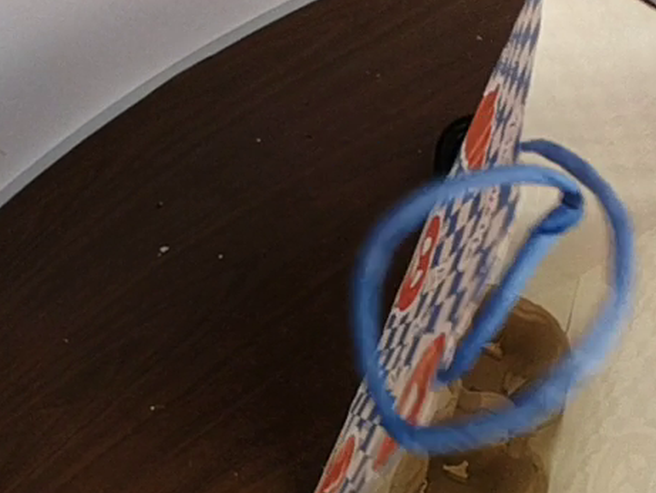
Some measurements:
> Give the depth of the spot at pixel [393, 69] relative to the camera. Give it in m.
0.49 meters
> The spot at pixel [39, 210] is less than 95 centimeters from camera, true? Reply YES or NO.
YES
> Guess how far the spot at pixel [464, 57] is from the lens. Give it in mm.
491 millimeters
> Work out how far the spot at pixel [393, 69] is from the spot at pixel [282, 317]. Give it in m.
0.29 meters
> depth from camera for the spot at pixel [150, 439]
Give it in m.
0.36 meters
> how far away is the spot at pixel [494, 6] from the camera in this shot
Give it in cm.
52 centimeters
